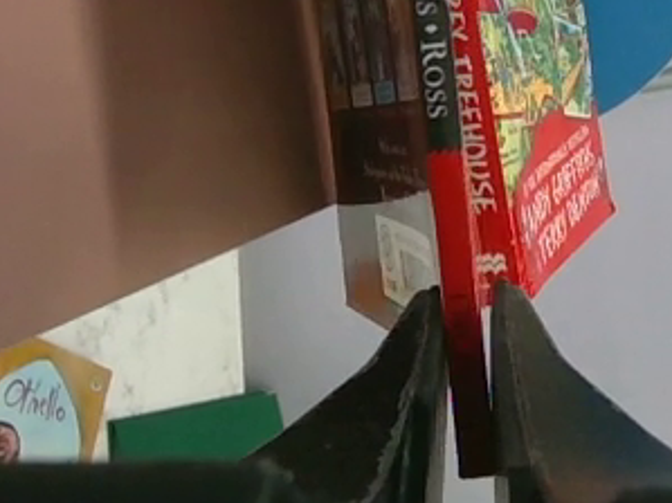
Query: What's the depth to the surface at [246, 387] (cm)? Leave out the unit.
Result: 112.4
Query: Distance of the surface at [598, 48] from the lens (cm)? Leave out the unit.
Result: 36.9
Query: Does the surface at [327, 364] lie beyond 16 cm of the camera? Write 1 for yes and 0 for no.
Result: 0
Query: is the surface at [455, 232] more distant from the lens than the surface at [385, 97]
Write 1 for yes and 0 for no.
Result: 0
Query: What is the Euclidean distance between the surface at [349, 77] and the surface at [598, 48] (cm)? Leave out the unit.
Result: 21.5
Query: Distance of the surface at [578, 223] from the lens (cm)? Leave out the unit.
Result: 31.8
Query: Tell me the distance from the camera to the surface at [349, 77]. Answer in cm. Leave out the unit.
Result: 19.3
